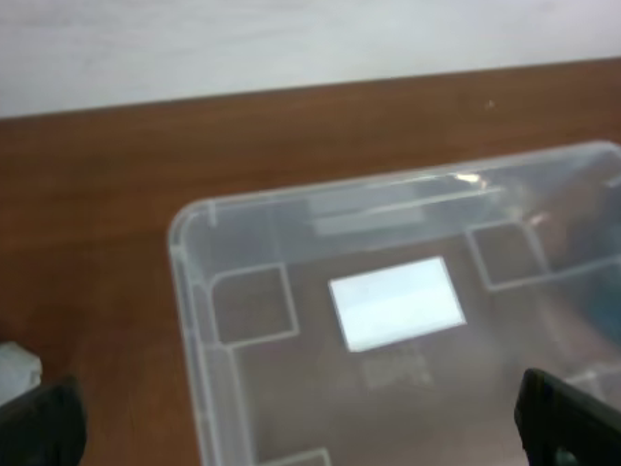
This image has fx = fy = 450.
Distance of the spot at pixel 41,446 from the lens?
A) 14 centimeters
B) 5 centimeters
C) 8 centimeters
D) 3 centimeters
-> C
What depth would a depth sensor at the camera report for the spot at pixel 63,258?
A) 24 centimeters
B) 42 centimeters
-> B
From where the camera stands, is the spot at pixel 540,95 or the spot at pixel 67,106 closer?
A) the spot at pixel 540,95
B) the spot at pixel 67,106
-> B
